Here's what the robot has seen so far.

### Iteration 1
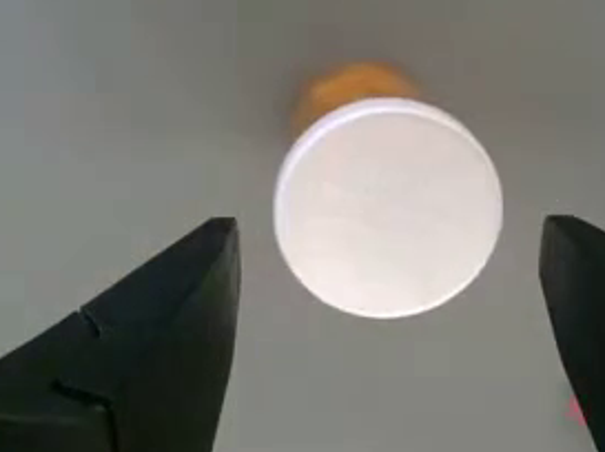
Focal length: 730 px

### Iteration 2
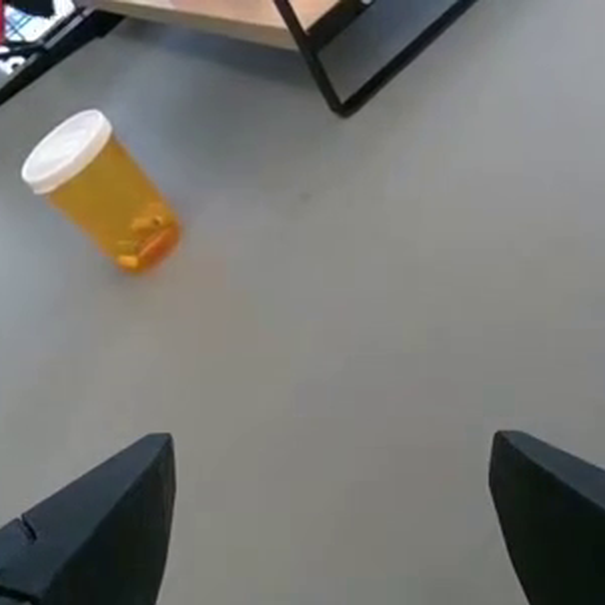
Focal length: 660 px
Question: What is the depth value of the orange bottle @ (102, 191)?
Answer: 29 centimeters

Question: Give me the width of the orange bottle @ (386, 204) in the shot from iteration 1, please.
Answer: 5 centimeters

